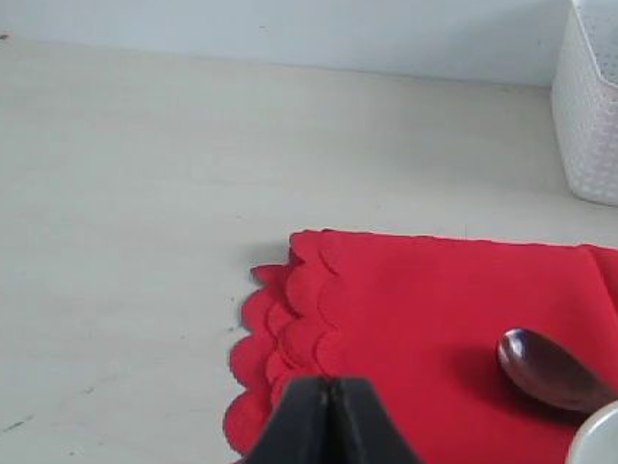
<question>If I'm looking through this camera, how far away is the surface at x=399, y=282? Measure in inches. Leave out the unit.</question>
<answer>16.1</answer>
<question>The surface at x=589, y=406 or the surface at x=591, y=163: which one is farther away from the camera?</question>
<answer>surface at x=591, y=163</answer>
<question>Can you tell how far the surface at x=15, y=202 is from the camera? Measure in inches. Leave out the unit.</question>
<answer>17.9</answer>
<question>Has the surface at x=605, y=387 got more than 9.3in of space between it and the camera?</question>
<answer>Yes.</answer>
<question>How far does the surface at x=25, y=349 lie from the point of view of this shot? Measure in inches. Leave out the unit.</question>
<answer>13.9</answer>
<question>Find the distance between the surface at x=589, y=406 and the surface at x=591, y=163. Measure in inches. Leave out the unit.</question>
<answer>8.8</answer>
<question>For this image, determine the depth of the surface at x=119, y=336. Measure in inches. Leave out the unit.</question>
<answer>14.4</answer>
